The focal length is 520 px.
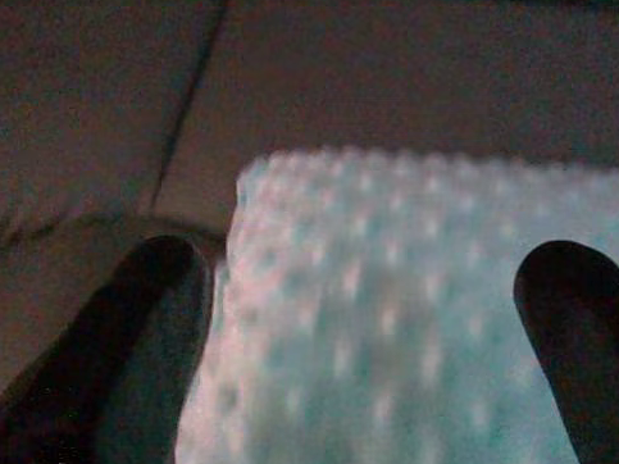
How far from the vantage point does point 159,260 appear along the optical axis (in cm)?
9.0

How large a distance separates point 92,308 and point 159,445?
23 millimetres

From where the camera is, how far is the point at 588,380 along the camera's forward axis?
0.077 meters

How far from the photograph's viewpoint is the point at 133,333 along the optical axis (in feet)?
0.232

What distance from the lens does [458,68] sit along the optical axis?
1.256ft

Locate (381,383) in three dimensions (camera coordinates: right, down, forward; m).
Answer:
(0.018, 0.038, 0.128)

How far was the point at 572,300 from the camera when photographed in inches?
3.26

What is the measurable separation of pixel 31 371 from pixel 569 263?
85 millimetres

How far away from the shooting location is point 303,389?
0.129 metres

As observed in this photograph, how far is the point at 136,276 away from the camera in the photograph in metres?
0.084

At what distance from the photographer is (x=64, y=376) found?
2.51 inches

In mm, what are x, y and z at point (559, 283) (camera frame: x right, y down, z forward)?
(43, 9, 88)

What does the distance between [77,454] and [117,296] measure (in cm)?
2.5

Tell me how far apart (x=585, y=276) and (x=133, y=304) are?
2.82 inches

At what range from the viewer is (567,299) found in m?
0.084

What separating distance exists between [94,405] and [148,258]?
0.034 meters

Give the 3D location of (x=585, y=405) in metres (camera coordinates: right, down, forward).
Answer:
(0.043, 0.027, 0.079)

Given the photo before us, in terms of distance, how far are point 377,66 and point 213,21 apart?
152 millimetres
